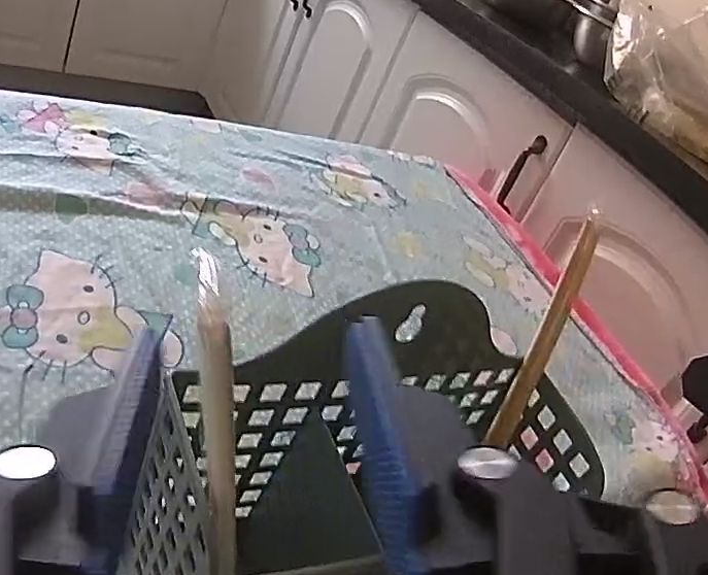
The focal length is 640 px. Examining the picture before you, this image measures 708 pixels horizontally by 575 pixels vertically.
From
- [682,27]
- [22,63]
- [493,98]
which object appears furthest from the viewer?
[22,63]

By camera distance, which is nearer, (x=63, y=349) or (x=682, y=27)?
(x=63, y=349)

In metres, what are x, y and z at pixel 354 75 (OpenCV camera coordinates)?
(0.006, -0.389, 1.133)

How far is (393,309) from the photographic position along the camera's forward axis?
0.225 m

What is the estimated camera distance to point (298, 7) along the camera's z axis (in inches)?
51.59

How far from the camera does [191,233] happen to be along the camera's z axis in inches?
18.19

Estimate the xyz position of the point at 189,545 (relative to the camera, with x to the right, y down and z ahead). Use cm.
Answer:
(-4.7, 8.1, 18.1)

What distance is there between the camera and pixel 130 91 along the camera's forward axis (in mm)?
1675

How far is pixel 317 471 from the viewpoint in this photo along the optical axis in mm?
235

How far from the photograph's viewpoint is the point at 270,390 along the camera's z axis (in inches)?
9.13

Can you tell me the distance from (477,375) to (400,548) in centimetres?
20.3

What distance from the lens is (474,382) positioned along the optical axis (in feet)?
0.935

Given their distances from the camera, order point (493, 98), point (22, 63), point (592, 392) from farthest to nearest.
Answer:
point (22, 63)
point (493, 98)
point (592, 392)

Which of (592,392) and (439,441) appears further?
(592,392)

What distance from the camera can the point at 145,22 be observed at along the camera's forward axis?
5.137 ft

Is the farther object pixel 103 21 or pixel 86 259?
pixel 103 21

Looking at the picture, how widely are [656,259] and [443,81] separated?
45.1 centimetres

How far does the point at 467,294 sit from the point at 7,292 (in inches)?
10.50

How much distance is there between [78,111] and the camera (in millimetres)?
529

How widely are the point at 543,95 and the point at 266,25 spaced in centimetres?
89.9

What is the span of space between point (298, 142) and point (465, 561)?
0.616 meters

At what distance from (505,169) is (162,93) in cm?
124.6

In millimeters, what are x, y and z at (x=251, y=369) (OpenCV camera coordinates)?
(-34, 28, 215)
